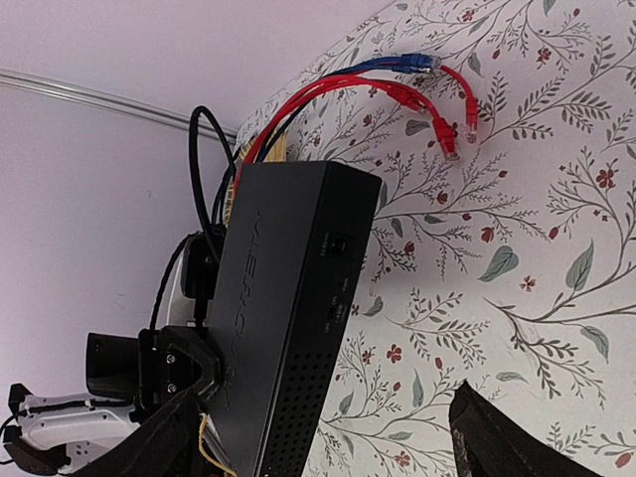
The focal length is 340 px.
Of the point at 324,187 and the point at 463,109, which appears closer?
the point at 324,187

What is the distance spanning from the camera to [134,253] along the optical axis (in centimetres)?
70.8

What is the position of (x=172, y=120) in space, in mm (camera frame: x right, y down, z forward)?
(-366, -289, 755)

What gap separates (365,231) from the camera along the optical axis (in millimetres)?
126

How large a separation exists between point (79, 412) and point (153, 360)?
0.193 meters

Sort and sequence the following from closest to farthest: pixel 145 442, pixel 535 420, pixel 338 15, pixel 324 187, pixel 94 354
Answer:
pixel 145 442, pixel 324 187, pixel 535 420, pixel 94 354, pixel 338 15

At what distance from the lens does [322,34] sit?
1.517 feet

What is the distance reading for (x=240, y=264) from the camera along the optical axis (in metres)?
0.169

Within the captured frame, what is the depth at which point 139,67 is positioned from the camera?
0.557m

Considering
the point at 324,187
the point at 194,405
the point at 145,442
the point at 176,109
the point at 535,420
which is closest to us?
the point at 145,442

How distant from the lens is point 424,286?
26.9cm

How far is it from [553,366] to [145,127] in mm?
880

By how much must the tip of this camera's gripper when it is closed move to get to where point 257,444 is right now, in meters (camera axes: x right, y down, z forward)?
(-0.028, 0.037, 0.031)

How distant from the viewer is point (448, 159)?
10.65 inches

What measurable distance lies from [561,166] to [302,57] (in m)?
0.470

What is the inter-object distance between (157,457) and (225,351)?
0.368 ft

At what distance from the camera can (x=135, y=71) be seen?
1.867 ft

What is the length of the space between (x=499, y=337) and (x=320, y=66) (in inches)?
18.81

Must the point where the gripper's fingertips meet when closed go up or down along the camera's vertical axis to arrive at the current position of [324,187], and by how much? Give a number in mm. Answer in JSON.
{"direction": "up", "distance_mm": 69}

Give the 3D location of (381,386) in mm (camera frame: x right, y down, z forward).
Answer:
(56, 135, 283)

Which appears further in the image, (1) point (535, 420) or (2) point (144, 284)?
(2) point (144, 284)

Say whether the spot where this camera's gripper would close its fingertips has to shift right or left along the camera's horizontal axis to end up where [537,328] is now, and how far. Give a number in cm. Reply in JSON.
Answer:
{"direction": "right", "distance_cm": 13.9}

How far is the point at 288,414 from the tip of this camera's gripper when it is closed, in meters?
0.040

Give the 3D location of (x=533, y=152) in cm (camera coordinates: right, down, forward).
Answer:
(15.3, -6.1, 20.5)

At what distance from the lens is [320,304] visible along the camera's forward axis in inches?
4.84

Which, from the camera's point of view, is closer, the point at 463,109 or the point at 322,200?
the point at 322,200

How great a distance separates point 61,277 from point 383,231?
70.2 cm
